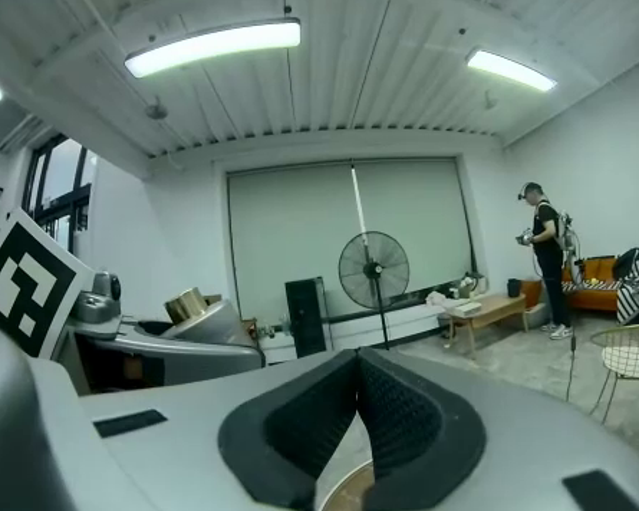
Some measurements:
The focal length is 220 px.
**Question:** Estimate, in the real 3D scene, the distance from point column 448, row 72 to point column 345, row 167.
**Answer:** around 1.70 m

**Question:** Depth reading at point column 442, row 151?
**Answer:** around 2.64 m

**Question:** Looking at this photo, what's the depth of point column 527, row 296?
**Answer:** around 1.83 m

